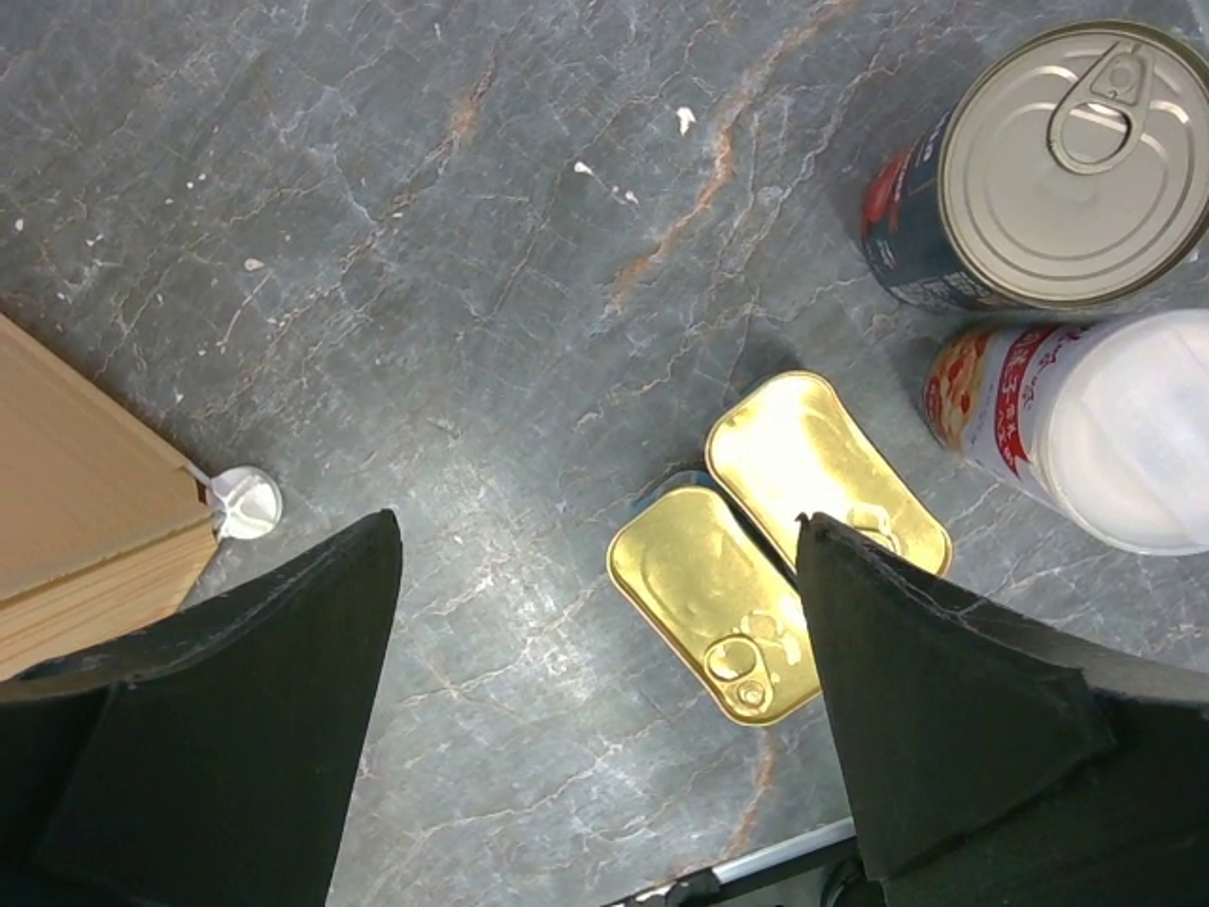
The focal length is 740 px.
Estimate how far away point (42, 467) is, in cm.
28.9
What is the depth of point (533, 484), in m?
0.344
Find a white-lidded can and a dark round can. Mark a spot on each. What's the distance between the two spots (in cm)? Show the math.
White-lidded can: at (1085, 414), depth ~ 19.4 cm
Dark round can: at (1055, 193), depth ~ 20.1 cm
Gap in the image plane ~ 6.1 cm
Depth gap = 20.1 - 19.4 = 0.7 cm
Distance = sqrt(gap in the image plane**2 + depth gap**2) = sqrt(6.1**2 + 0.7**2) = 6.1 cm
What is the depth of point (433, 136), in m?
0.323
